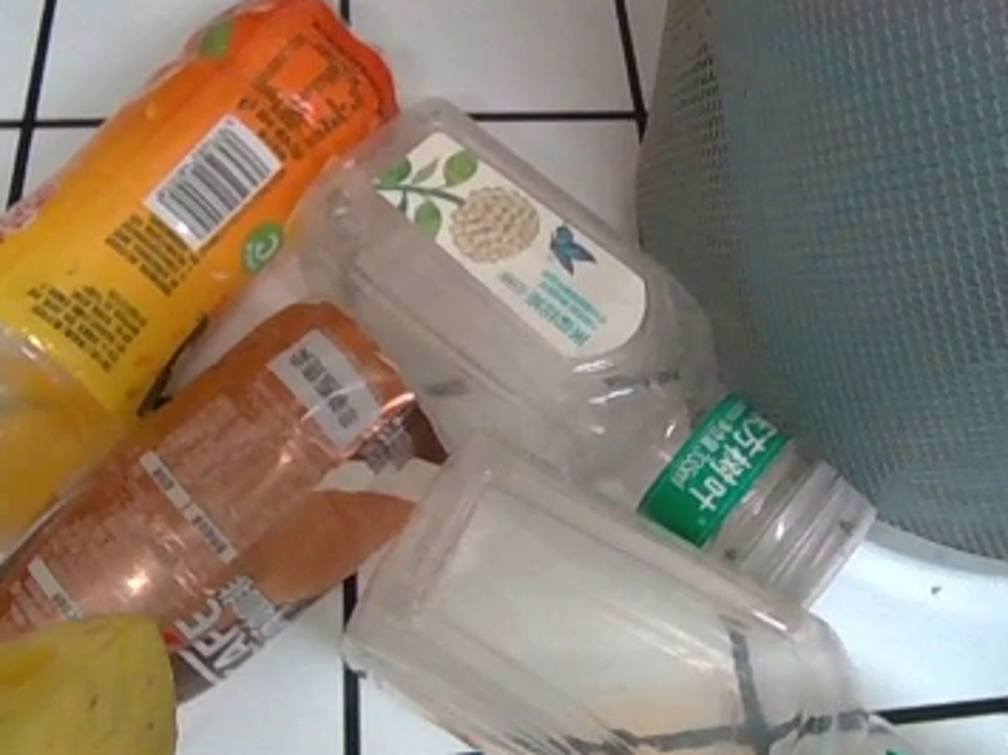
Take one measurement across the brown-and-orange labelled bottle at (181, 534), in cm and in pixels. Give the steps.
Physical size: about 5.3 cm
Edge pixels: (114, 453), (268, 638)
Apparent size = sqrt((268 - 114)^2 + (638 - 453)^2) = 241 px
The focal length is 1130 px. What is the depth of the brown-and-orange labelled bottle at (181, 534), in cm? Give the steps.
Distance from the camera = focal length * physical size / apparent size = 1130 * 5.3 / 241 = 24.9 cm
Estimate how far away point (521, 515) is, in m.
0.253
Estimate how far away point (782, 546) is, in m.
0.263
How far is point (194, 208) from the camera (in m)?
0.281
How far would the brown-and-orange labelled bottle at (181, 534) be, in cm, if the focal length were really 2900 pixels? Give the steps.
Distance from the camera = focal length * physical size / apparent size = 2900 * 5.3 / 241 = 63.8 cm
